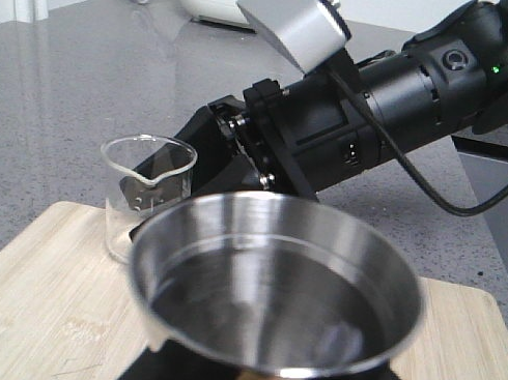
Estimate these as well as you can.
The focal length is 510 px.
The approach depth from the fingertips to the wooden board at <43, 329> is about 10.5cm.
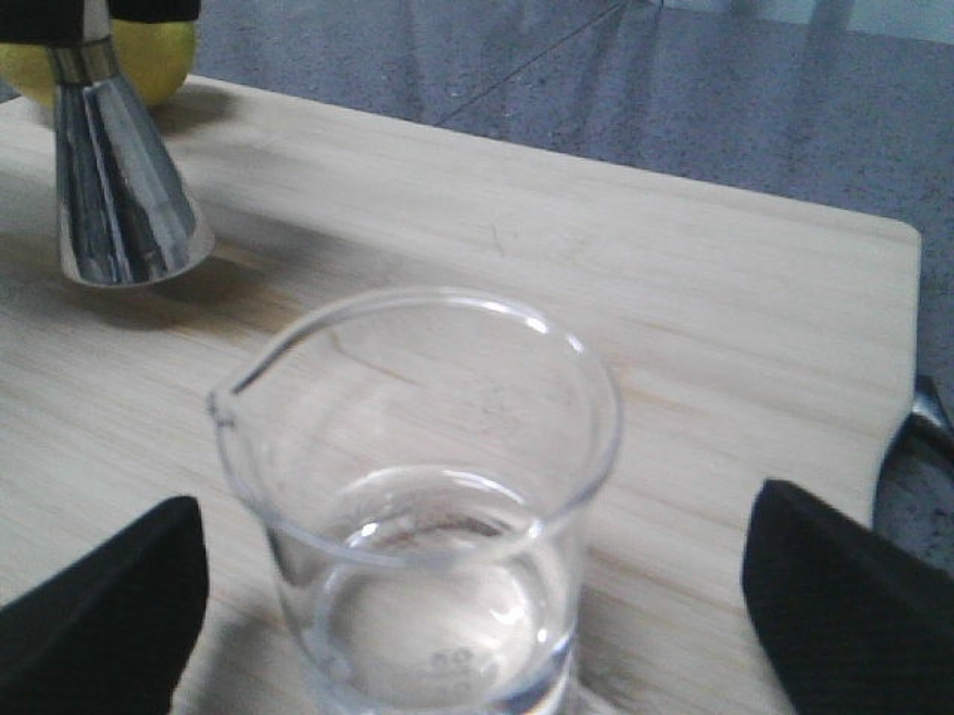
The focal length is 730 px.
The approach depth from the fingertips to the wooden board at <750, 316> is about 9.7cm.
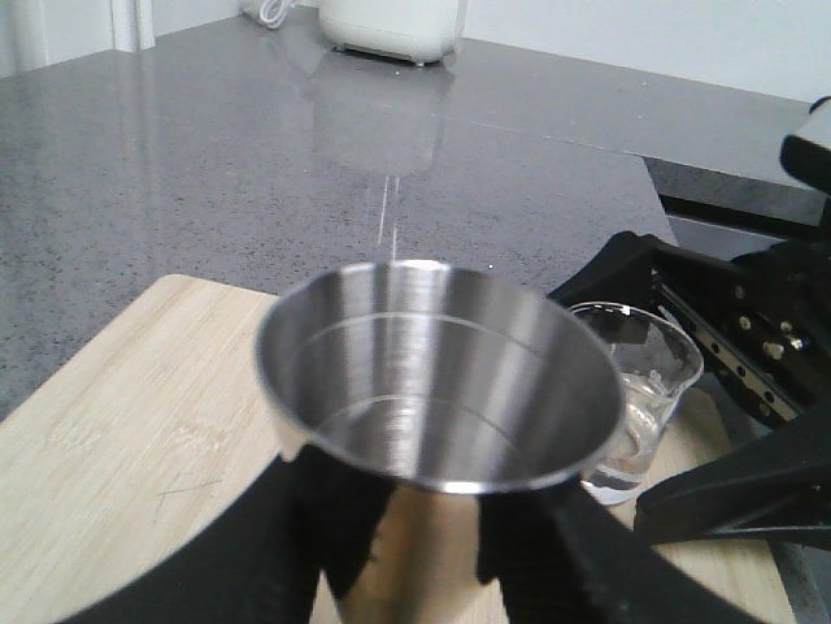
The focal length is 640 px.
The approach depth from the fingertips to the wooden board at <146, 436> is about 10.5cm.
